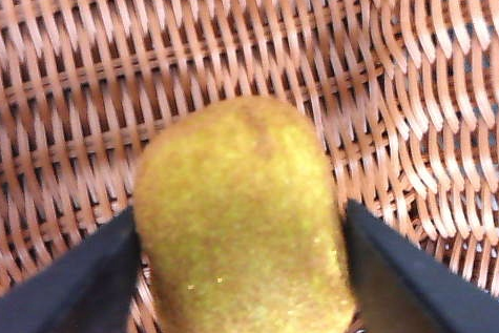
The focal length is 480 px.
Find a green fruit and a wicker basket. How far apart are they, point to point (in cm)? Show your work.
Green fruit: pixel (238, 220), depth ~ 9.9 cm
Wicker basket: pixel (80, 11), depth ~ 14.5 cm
Gap across the image ~ 7.1 cm
Depth gap = 14.5 - 9.9 = 4.6 cm
Straight-line distance = sqrt(gap across the image**2 + depth gap**2) = sqrt(7.1**2 + 4.6**2) = 8.5 cm
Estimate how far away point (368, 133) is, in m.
0.16
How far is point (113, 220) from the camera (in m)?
0.11
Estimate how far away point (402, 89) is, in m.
0.15
